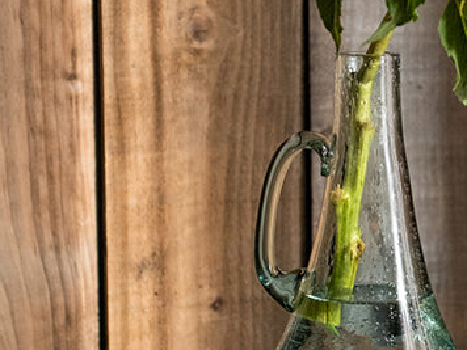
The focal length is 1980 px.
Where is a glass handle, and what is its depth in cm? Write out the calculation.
Position in the image: (268, 216)
Opposite edges: (270, 294), (299, 131)
Apparent span = √((299 - 270)² + (294 - 131)²) = 166 px
Real span ≈ 11.7 cm
Distance from the camera = focal length × real span / apparent span = 1980 × 11.7 / 166 = 139.6 cm
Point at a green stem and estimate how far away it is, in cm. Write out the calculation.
Position in the image: (356, 175)
Opposite edges: (335, 324), (385, 17)
Apparent span = √((385 - 335)² + (324 - 17)²) = 311 px
Real span ≈ 21.2 cm
Distance from the camera = focal length × real span / apparent span = 1980 × 21.2 / 311 = 135.0 cm
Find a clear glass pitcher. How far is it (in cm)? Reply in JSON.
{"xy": [358, 310], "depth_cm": 134.4}
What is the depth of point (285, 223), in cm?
161.1
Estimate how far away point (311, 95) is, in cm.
160.8
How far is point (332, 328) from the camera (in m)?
1.34
